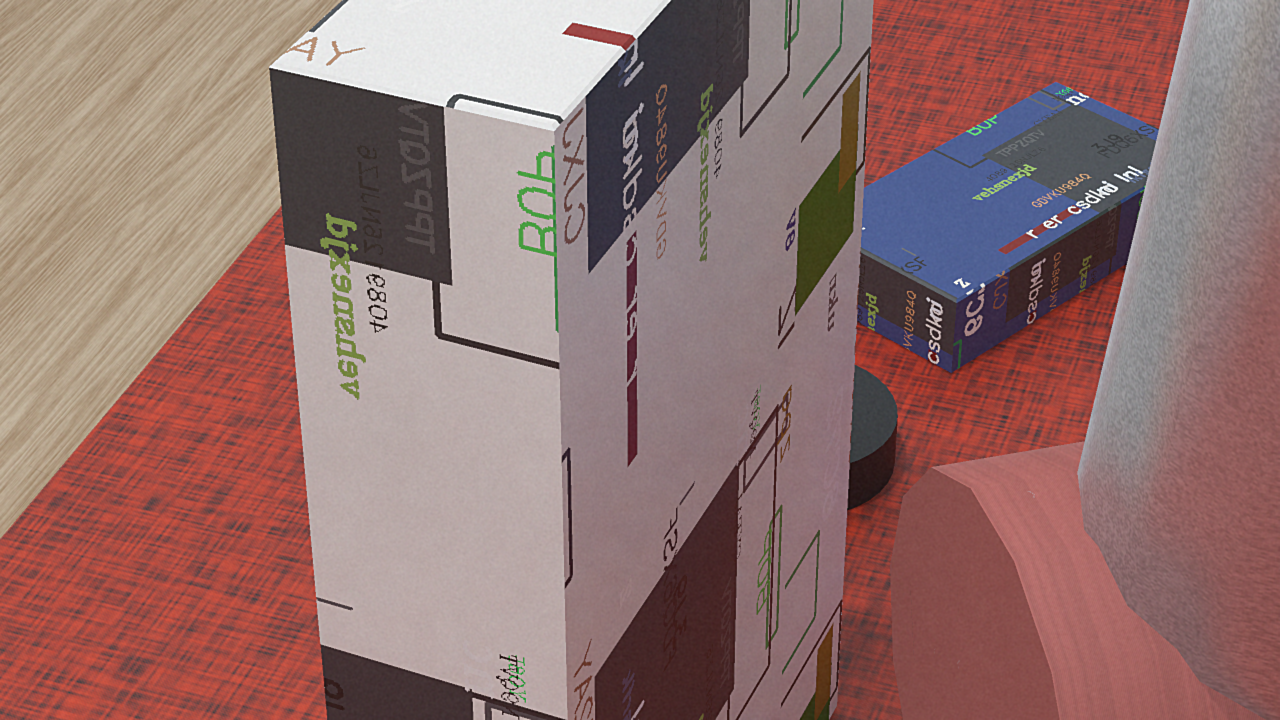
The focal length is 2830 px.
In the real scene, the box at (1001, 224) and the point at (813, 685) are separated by 0.245m, point to point.
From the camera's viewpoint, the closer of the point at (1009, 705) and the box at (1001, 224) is the point at (1009, 705).
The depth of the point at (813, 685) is 0.792m.
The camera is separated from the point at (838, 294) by 0.722m.
